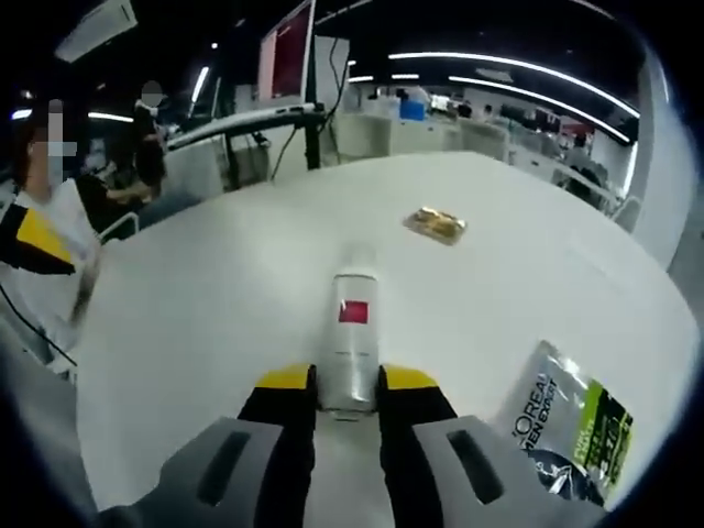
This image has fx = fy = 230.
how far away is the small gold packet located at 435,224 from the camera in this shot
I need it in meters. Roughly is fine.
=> The depth is 0.26 meters.
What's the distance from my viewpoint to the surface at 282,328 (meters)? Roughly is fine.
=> Its depth is about 0.15 meters.
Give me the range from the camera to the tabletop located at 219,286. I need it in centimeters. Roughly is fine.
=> Depth: 18 centimeters.
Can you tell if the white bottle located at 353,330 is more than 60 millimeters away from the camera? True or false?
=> True.
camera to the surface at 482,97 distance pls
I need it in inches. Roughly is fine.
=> Depth: 117 inches.
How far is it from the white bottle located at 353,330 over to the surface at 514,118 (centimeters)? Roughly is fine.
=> Approximately 478 centimeters.
